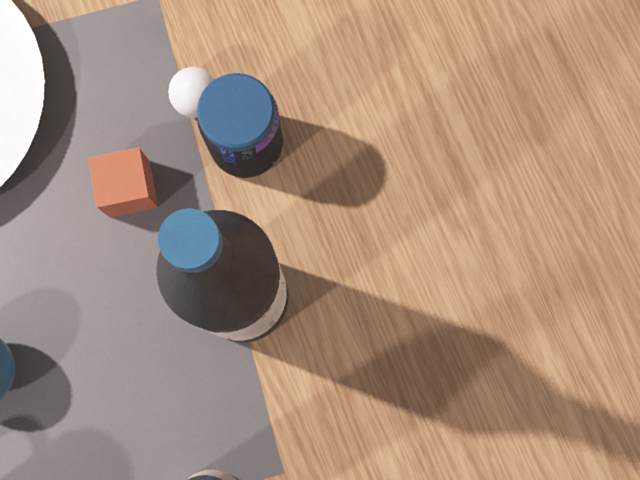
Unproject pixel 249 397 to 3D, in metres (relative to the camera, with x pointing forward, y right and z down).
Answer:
(0.696, -0.059, 0.131)

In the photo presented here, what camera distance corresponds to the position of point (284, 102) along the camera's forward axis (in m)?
0.738

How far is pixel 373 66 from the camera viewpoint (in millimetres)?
744

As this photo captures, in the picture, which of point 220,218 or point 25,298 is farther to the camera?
point 25,298

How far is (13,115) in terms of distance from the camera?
723mm

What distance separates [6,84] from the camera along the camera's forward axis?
732mm

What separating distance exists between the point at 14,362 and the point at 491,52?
486 millimetres

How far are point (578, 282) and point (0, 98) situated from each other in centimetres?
52.5

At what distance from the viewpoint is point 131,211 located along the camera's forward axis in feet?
2.350

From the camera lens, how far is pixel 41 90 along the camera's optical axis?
0.714m

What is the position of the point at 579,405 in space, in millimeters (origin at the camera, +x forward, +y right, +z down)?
(695, 215, 137)

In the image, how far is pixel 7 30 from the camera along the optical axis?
73.1 cm

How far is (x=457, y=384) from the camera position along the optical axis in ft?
2.289

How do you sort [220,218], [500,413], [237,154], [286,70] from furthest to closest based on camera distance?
[286,70], [500,413], [237,154], [220,218]

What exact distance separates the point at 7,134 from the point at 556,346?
50.1 centimetres

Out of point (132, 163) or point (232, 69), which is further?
point (232, 69)

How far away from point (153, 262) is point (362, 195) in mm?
188
